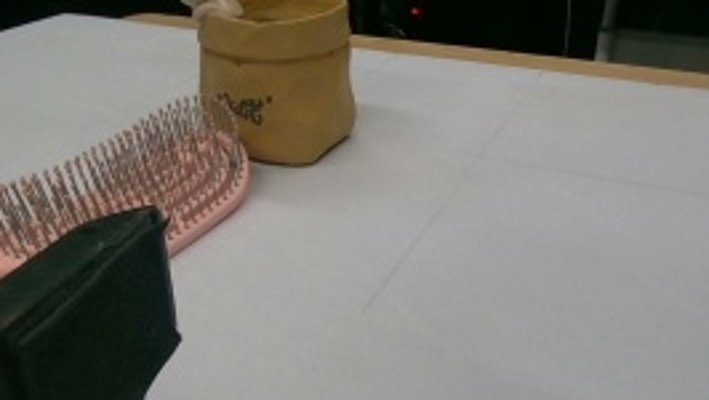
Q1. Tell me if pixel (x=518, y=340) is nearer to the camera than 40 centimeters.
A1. Yes.

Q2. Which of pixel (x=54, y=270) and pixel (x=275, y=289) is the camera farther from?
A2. For pixel (x=54, y=270) versus pixel (x=275, y=289), the deeper object is pixel (x=275, y=289).

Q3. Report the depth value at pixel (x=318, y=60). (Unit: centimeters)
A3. The depth of pixel (x=318, y=60) is 29.3 centimeters.

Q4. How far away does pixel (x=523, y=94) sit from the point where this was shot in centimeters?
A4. The estimated depth of pixel (x=523, y=94) from the camera is 38.4 centimeters.

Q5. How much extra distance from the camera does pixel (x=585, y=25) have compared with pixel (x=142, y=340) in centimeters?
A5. The camera's distance to pixel (x=585, y=25) is greater than its distance to pixel (x=142, y=340) by 150.8 centimeters.

